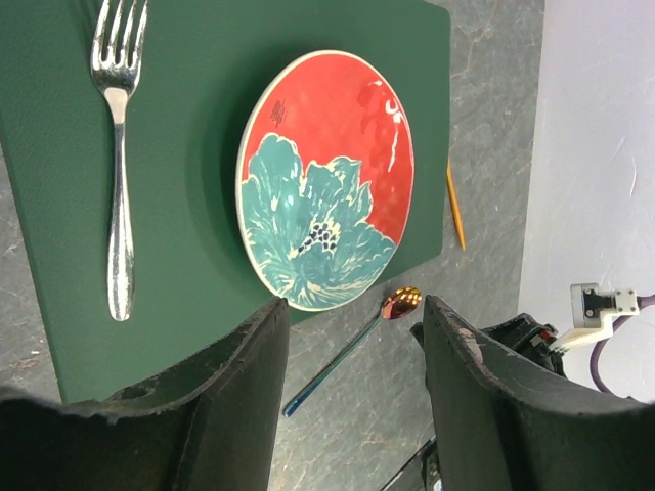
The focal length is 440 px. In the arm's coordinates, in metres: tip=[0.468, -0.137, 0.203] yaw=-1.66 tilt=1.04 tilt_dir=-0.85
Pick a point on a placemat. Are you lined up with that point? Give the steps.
Placemat: at (221, 43)
Where the gripper would land, going straight down: (123, 237)
Gap right in the picture ≈ 0.076 m
Gap up in the picture ≈ 0.122 m
Picture right, in the arm's axes = (cos(yaw), sin(yaw)) = (cos(-1.66), sin(-1.66)) = (-0.089, -0.996)
Picture up, in the arm's axes = (-sin(yaw), cos(yaw)) = (0.996, -0.089)
Move = gap right × picture right + gap up × picture up = 0.076 × (-0.089, -0.996) + 0.122 × (0.996, -0.089) = (0.115, -0.087) m
New position = tip + move = (0.468, -0.137) + (0.115, -0.087) = (0.583, -0.224) m
Length of the move = √(0.115² + (-0.087)²) = 0.144 m
Lined up (within 0.02 m)? 0.144 ≥ 0.02, so no
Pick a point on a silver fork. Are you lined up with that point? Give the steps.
Silver fork: at (116, 63)
Where the gripper would land, going straight down: (123, 237)
Gap right in the picture ≈ 0.005 m
Gap up in the picture ≈ 0.100 m
Picture right, in the arm's axes = (cos(yaw), sin(yaw)) = (cos(-1.66), sin(-1.66)) = (-0.089, -0.996)
Picture up, in the arm's axes = (-sin(yaw), cos(yaw)) = (0.996, -0.089)
Move = gap right × picture right + gap up × picture up = 0.005 × (-0.089, -0.996) + 0.100 × (0.996, -0.089) = (0.099, -0.014) m
New position = tip + move = (0.468, -0.137) + (0.099, -0.014) = (0.567, -0.151) m
Length of the move = √(0.099² + (-0.014)²) = 0.100 m
Lined up (within 0.02 m)? 0.100 ≥ 0.02, so no
